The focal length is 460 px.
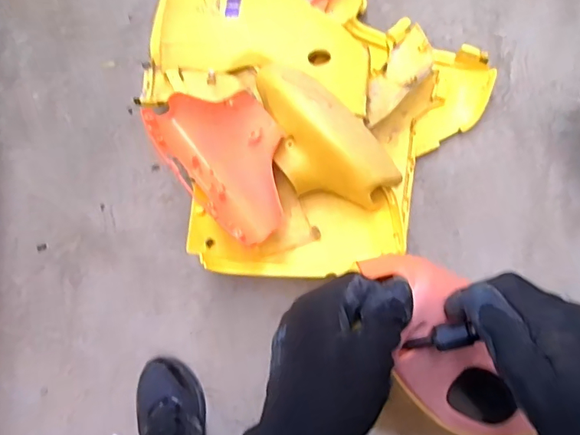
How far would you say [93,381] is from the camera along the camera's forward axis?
2.652 ft

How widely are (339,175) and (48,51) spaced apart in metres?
0.78

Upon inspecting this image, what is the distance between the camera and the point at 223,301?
0.83 m

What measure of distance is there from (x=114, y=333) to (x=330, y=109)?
21.21 inches

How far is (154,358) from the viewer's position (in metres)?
0.77

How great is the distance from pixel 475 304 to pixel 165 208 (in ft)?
2.41

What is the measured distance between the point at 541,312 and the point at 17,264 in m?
0.92

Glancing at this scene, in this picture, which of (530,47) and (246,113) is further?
(530,47)

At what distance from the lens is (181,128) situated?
0.78 meters

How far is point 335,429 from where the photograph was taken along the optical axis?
253 mm

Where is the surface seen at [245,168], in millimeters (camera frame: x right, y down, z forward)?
(-72, -82, 761)

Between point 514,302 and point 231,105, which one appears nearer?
point 514,302

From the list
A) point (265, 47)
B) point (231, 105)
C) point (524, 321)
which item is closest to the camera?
point (524, 321)

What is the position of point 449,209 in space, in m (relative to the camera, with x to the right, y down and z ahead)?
(0.296, -0.014, 0.824)

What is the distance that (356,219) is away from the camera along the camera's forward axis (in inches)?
29.20

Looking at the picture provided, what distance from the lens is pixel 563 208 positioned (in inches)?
31.91

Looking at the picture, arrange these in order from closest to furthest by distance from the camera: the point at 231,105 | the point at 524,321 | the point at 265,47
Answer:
the point at 524,321
the point at 231,105
the point at 265,47

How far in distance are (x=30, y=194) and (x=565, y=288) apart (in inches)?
40.59

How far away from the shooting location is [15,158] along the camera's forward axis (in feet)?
3.26

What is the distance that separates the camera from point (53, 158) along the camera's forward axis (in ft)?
3.23

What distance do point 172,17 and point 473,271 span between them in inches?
29.11

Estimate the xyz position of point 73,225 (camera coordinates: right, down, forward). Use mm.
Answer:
(-416, 14, 918)

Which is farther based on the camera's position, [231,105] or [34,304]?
[34,304]
